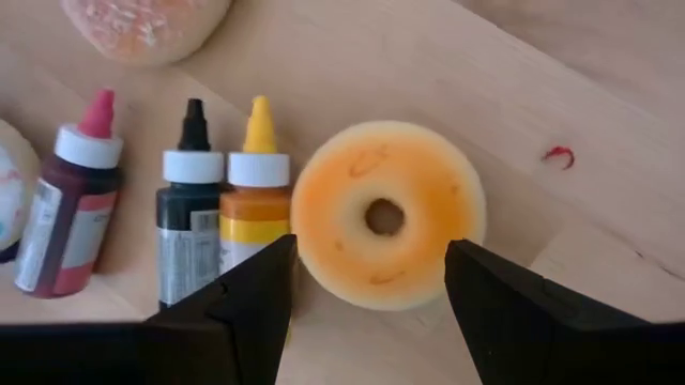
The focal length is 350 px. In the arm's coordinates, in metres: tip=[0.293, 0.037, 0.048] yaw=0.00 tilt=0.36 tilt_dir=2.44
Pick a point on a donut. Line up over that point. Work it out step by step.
Donut: at (386, 164)
Going straight down, the gripper lands at: (395, 216)
Offset right in the picture ≈ -0.001 m
Offset up in the picture ≈ 0.025 m
Picture right, in the arm's axes = (cos(yaw), sin(yaw)) = (cos(0.00), sin(0.00)) = (1.000, 0.000)
Picture up, in the arm's axes = (-sin(yaw), cos(yaw)) = (0.000, 1.000)
Move = offset right × picture right + offset up × picture up = -0.001 × (1.000, 0.000) + 0.025 × (0.000, 1.000) = (-0.001, 0.025) m
Target = tip + move = (0.293, 0.037) + (-0.001, 0.025) = (0.292, 0.062) m
Distance to move = √((-0.001)² + 0.025²) = 0.025 m
Lined up already (within 0.02 m)? 0.025 ≥ 0.02, so no
